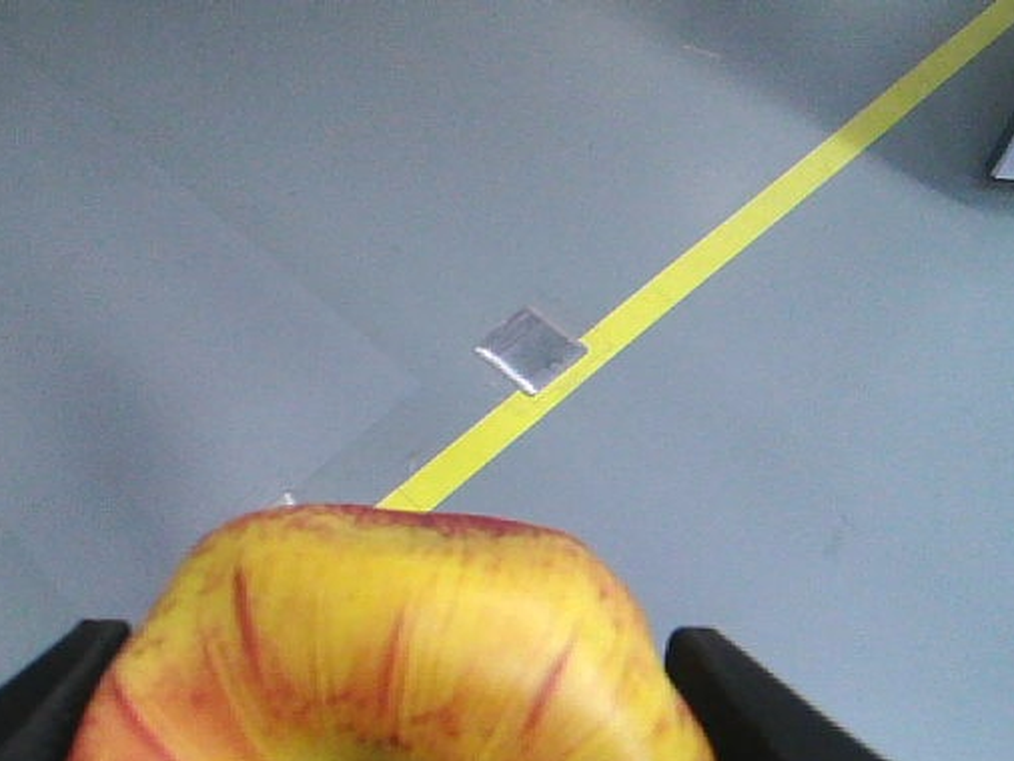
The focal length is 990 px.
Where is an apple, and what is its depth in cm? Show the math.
Pixel: (385, 735)
Opposite edges: (77, 732), (702, 732)
Size in pixels = 702 - 77 = 625 px
Actual size ≈ 6.1 cm
Distance = focal length * actual size / size in pixels = 990 * 6.1 / 625 = 9.7 cm
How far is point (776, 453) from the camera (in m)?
1.260
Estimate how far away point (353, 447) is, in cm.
130.7
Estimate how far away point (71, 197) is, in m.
1.610
